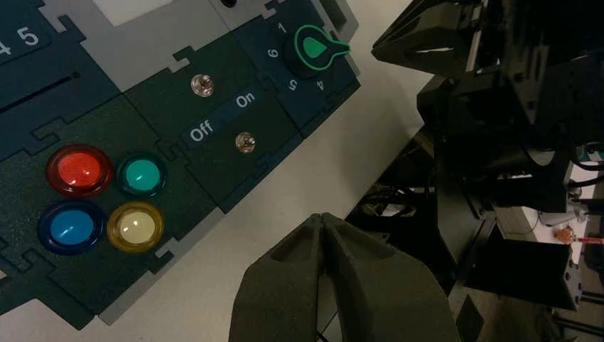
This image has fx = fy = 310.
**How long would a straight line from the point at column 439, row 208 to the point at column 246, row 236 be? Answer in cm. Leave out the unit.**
22.5

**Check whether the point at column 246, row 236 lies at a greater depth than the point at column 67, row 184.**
Yes

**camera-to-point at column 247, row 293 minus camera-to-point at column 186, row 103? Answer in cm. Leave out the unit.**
-15.5

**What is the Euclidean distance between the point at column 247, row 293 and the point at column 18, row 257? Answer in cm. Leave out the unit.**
17.4

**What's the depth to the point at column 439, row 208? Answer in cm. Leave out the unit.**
36.2

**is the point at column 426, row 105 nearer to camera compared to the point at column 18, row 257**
No

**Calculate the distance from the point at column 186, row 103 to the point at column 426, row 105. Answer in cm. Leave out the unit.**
29.6

